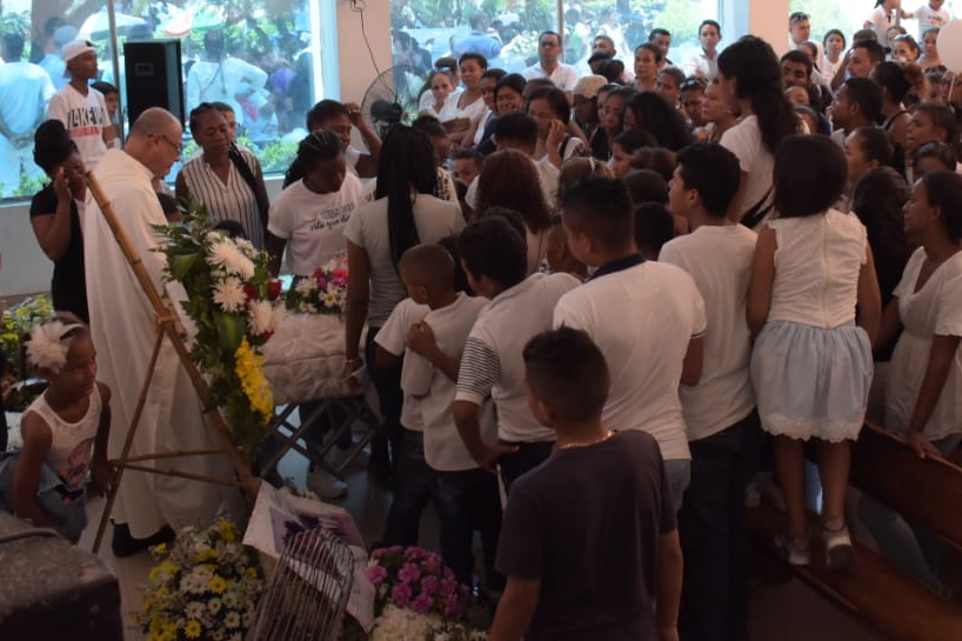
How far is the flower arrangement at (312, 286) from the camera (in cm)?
450.8
